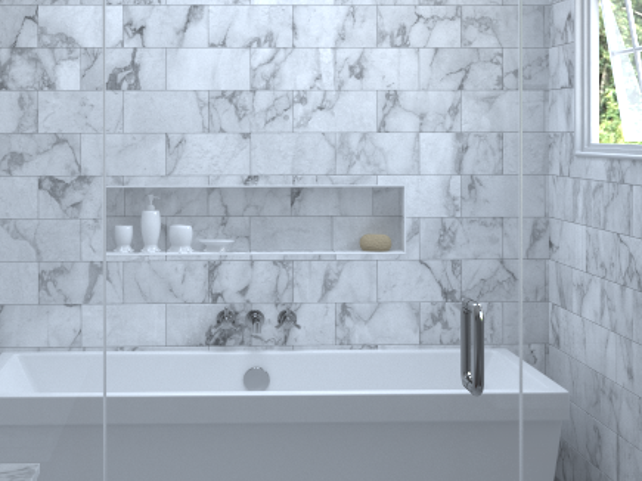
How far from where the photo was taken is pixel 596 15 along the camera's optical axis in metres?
7.10

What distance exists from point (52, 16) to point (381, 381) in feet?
8.90

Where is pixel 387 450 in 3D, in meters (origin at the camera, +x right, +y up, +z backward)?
(0.28, -0.89, -5.69)

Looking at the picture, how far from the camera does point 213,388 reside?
6373 millimetres

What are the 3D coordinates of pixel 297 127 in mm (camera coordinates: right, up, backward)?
(-126, 597, -6907)

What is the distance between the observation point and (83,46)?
708 centimetres

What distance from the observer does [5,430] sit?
573 cm

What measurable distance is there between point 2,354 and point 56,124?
1273mm

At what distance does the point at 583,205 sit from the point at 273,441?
2.09 meters

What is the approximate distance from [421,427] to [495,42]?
249 cm

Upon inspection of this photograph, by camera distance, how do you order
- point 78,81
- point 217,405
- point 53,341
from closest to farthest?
1. point 217,405
2. point 53,341
3. point 78,81

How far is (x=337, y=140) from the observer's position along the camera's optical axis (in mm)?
6901

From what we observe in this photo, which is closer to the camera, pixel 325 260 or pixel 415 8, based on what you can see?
pixel 325 260

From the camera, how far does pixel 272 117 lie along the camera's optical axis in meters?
6.92

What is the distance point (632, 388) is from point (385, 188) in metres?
1.69

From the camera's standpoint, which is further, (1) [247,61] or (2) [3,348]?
(1) [247,61]

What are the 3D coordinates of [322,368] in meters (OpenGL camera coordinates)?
(0.00, -0.61, -6.44)

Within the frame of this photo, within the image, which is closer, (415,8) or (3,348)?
(3,348)

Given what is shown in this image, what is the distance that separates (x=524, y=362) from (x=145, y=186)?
209 cm

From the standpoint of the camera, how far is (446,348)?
662 centimetres

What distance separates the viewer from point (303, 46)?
7.10 m

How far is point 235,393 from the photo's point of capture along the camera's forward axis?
5.67m

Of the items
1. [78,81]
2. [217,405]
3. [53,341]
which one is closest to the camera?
[217,405]
